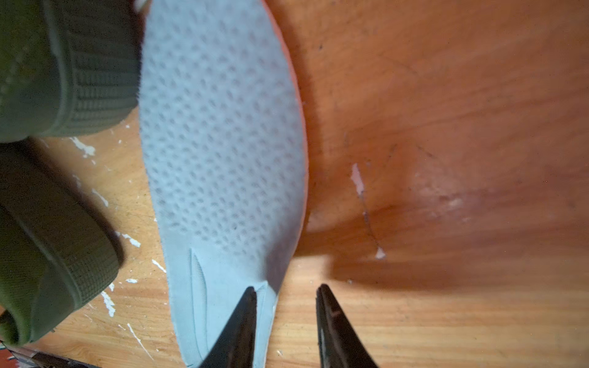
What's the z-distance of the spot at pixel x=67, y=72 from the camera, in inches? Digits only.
2.7
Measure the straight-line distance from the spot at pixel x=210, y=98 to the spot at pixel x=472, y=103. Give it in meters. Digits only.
0.090
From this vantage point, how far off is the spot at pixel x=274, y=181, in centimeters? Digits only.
8.8
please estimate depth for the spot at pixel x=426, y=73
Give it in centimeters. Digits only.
6.5
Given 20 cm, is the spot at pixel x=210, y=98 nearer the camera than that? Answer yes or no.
Yes
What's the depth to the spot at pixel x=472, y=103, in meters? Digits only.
0.064
